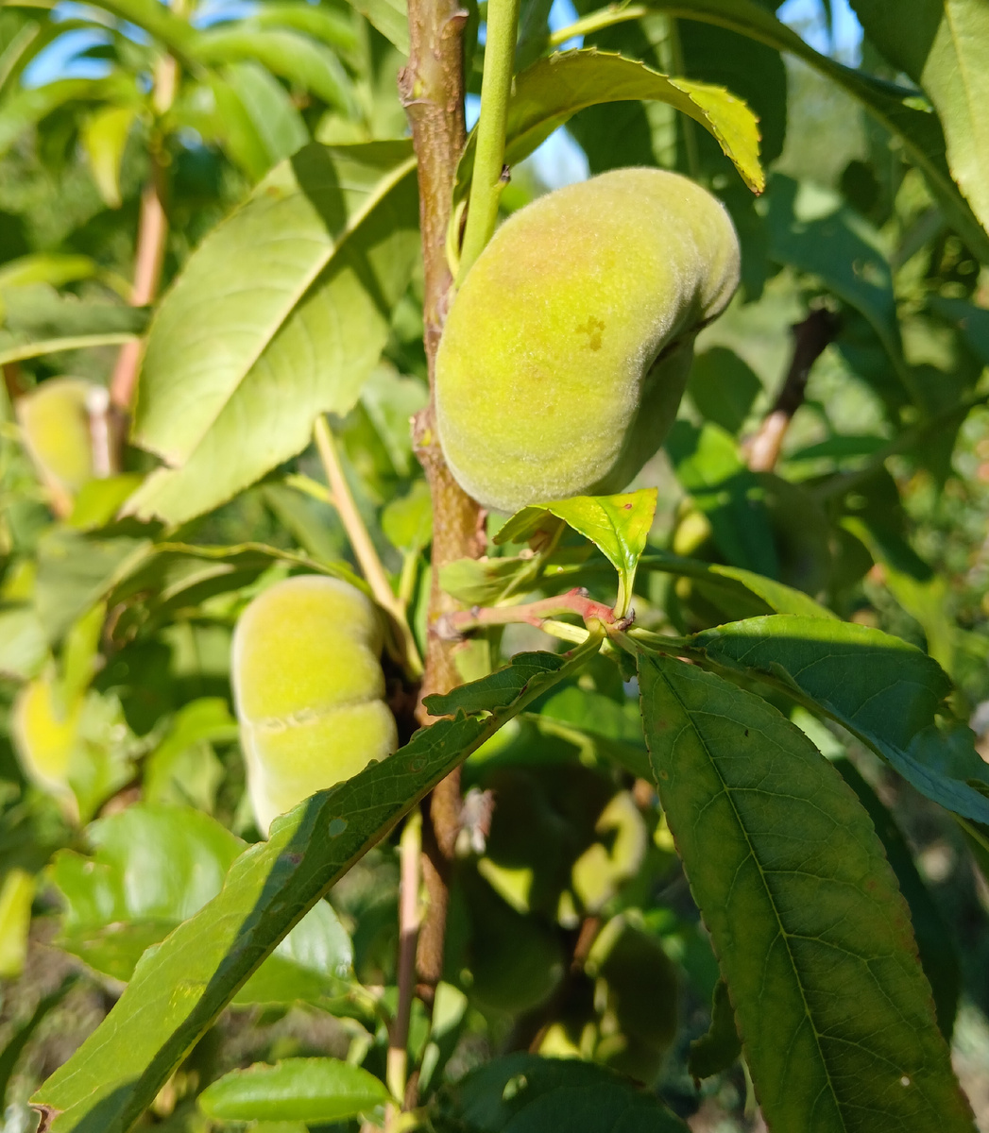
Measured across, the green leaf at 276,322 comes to 3 centimeters.
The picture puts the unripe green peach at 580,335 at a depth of 17 centimeters.
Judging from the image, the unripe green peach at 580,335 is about 5 centimeters long.
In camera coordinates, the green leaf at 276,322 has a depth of 22 centimeters.
